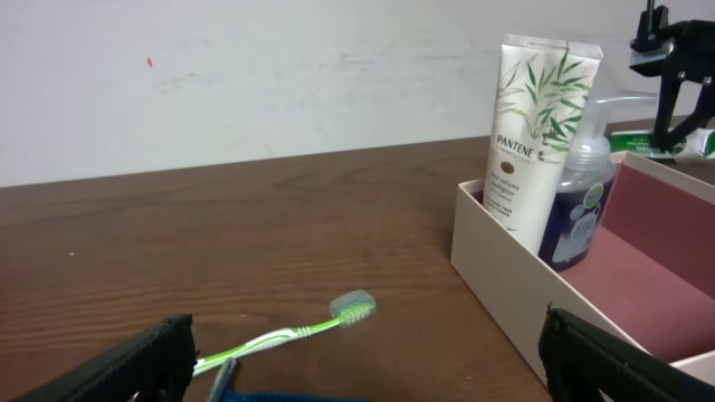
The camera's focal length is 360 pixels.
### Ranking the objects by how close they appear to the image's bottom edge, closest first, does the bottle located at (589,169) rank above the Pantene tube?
yes

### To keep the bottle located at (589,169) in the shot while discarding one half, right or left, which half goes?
left

